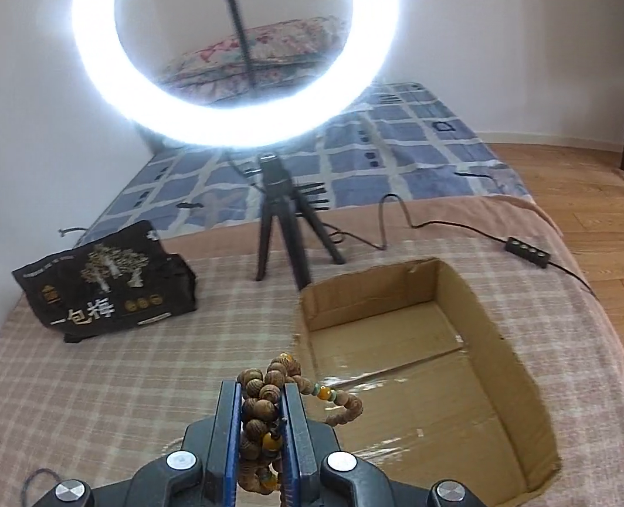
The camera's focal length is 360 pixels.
Question: The box at 514,359 vs point 473,225: is the first one farther from the camera?
Answer: nope

Question: Point 406,149 vs point 505,141: is the first one farther from the camera?
Answer: nope

Question: Point 511,265 vs point 326,289: is the first one farther from the camera?
Answer: yep

Question: Point 424,448 vs point 503,121: is the first one farther from the camera?
Answer: nope

Question: The box at 514,359 is how far from point 511,265? Use a full sentence.
Answer: Measured point to point, point 511,265 and the box at 514,359 are 20.9 cm apart.

Question: Point 503,121 from point 326,289, distance? Use a full sentence.
Answer: Point 326,289 lies at a distance from point 503,121 of about 161.4 cm.

Question: Between point 505,141 and point 406,149, what's the distance? Use a full sentence.
Answer: Between point 505,141 and point 406,149, the distance is 110.2 cm.

